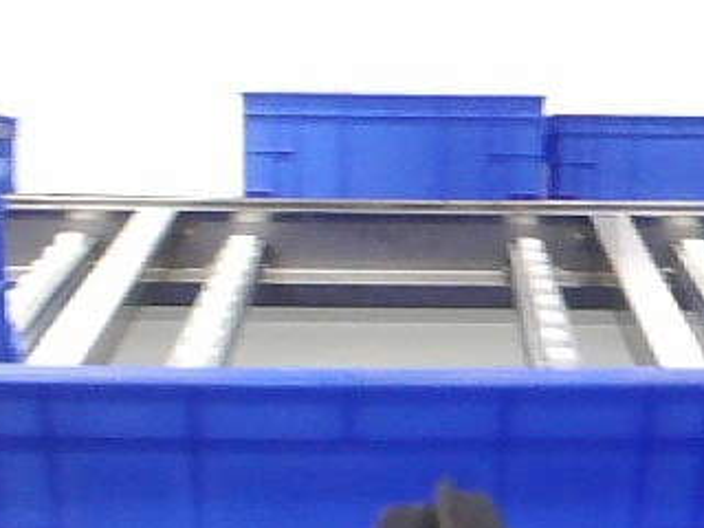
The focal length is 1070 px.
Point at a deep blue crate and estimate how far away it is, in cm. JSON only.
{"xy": [366, 146], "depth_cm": 124.6}
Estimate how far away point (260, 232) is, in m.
1.019
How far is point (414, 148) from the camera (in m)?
1.245
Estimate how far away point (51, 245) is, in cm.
100.7
